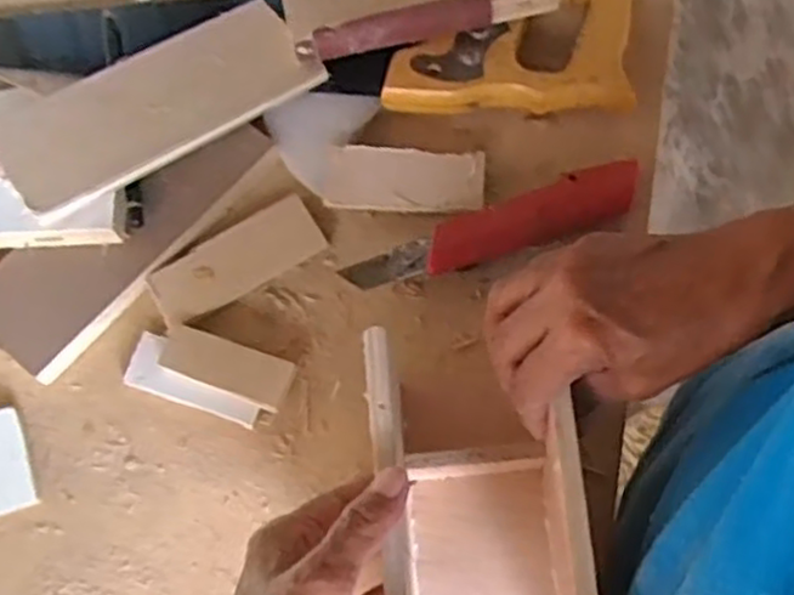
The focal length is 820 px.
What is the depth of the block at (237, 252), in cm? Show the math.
Endpoints: (156, 307), (313, 217)
True span ≈ 9.8 cm
Apparent span = √((313 − 156)² + (307 − 217)²) = 181 px
Depth = focal length × true span / apparent span = 820 × 9.8 / 181 = 44.4 cm
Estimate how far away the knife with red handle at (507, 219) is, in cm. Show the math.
Endpoints: (343, 278), (637, 184)
True span ≈ 16.7 cm
Apparent span = √((637 − 343)² + (278 − 184)²) = 309 px
Depth = focal length × true span / apparent span = 820 × 16.7 / 309 = 44.3 cm
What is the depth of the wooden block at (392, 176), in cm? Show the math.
Endpoints: (326, 175), (485, 186)
True span ≈ 8.8 cm
Apparent span = √((485 − 326)² + (186 − 175)²) = 159 px
Depth = focal length × true span / apparent span = 820 × 8.8 / 159 = 45.4 cm
